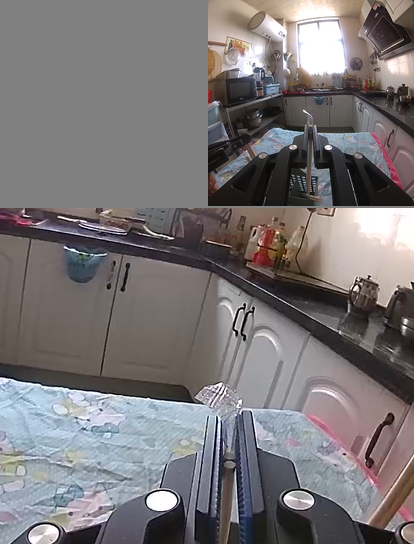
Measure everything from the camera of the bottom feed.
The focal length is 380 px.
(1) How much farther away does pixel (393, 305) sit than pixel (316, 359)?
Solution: 0.18 m
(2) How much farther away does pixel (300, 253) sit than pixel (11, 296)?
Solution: 0.42 m
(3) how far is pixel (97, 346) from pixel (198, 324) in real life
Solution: 0.48 m
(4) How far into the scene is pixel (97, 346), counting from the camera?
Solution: 1.66 m
